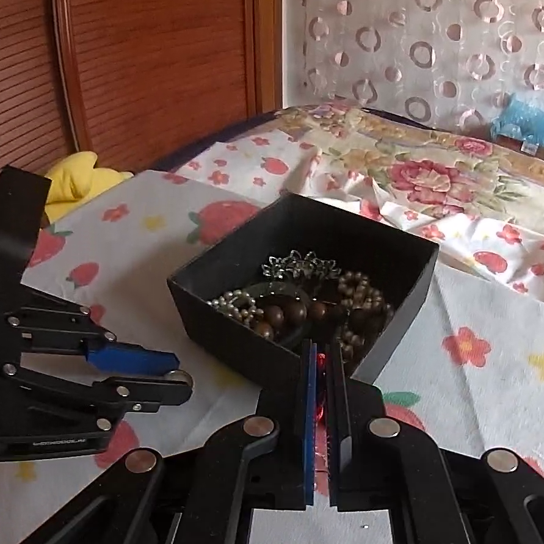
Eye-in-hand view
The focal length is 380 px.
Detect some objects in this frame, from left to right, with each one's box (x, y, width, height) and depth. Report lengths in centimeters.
yellow cloth: [45, 151, 87, 72]; 56.2 cm
black box: [167, 195, 271, 193]; 26.3 cm

